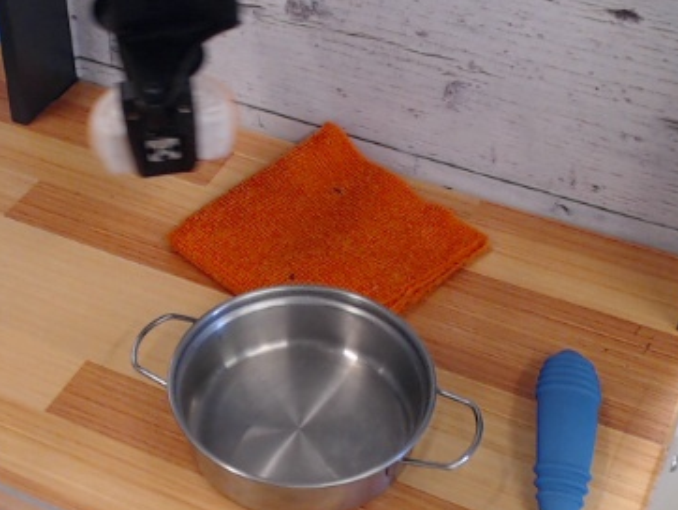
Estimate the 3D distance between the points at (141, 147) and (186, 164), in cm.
2.7
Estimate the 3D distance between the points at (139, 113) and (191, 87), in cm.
2.2
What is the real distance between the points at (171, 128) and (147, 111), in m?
0.016
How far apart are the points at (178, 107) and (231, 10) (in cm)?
4.1
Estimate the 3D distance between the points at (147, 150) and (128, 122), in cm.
2.2
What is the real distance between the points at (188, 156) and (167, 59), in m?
0.056
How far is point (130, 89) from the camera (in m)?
0.427
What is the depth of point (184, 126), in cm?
43.7
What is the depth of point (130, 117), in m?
0.429
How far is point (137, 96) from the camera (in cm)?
42.4
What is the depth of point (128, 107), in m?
0.425
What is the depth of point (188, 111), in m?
0.431
